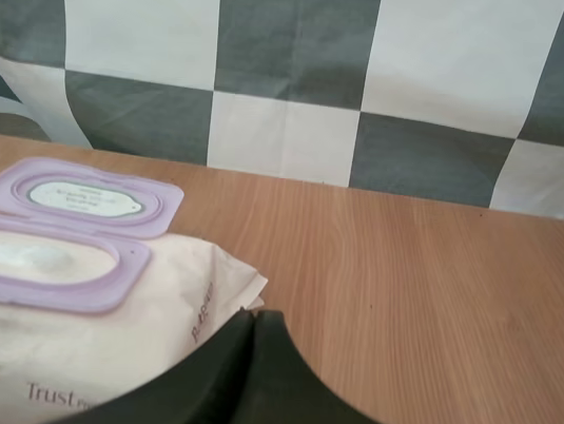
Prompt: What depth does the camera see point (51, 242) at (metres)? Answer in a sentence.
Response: I'd estimate 0.214 m.

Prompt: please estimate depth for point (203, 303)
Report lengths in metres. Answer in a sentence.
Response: It's about 0.209 m away.

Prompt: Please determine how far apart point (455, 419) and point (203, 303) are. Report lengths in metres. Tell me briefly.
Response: About 0.155 m, straight-line.

